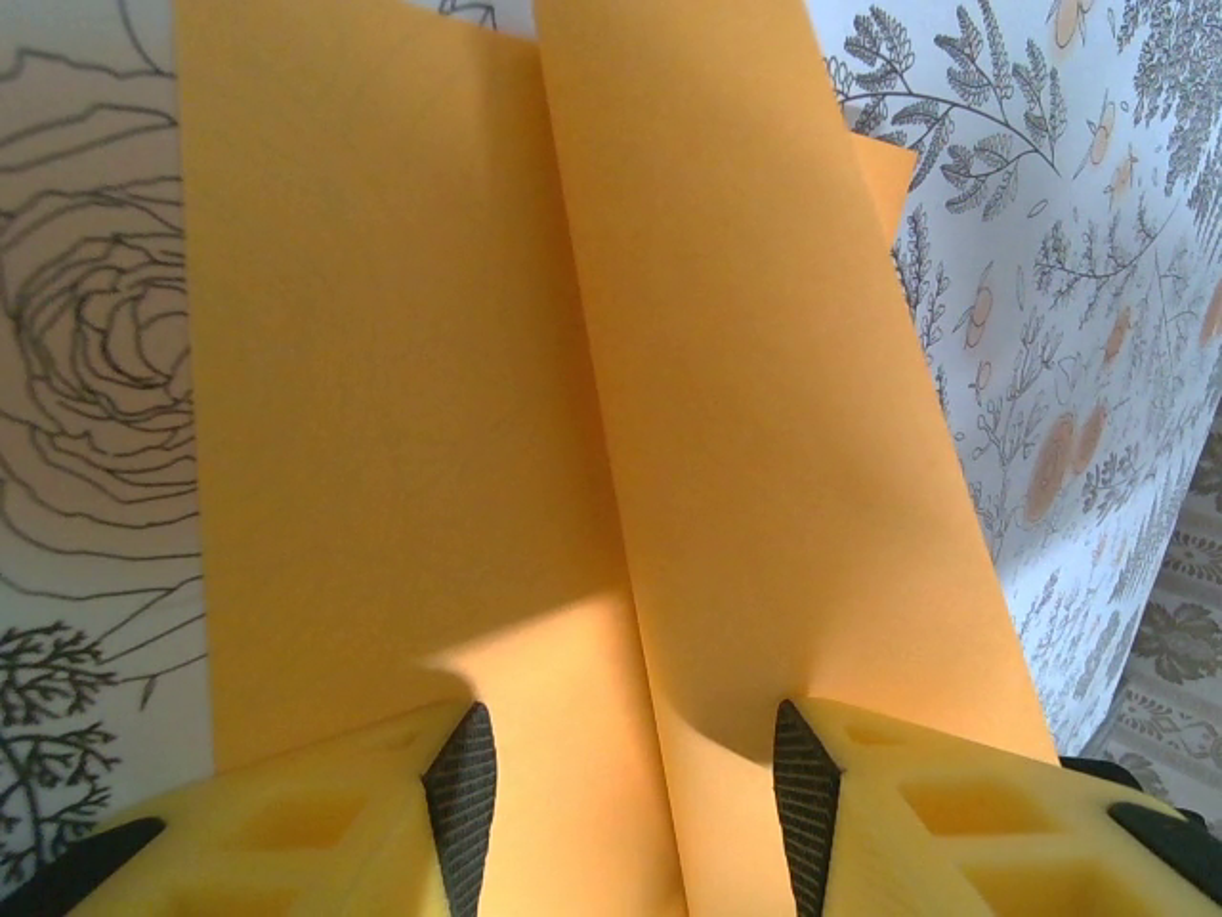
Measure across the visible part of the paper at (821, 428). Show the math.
True size ~ 4.0 cm
Opposite edges: (614, 465), (937, 408)
Size in pixels = sqrt((937 - 614)**2 + (465 - 408)**2) = 328 px
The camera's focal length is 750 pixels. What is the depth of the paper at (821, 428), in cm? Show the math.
Depth = focal length * true size / size in pixels = 750 * 4.0 / 328 = 9.1 cm
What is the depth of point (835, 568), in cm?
9.1
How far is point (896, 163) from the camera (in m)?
0.123
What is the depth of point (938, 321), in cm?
15.3
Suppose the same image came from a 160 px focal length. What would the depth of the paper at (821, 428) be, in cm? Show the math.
Depth = focal length * true size / size in pixels = 160 * 4.0 / 328 = 2.0 cm
